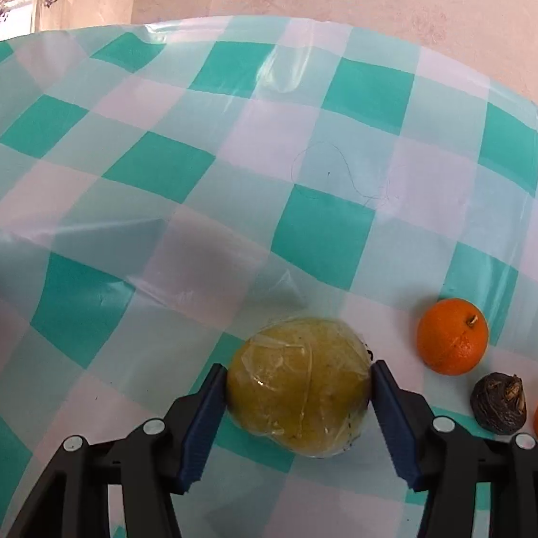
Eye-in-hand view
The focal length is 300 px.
- Measuring how far the yellow-green fruit seen at (300, 379) is from the orange seen at (454, 334), with the tape's end hooked on the orange seen at (454, 334), which way does the tape run across the photo: left or right?
- Left
- Someone behind the camera is looking at the orange seen at (454, 334). Which way should they turn their head to see the yellow-green fruit seen at (300, 379), left or right?
- Left
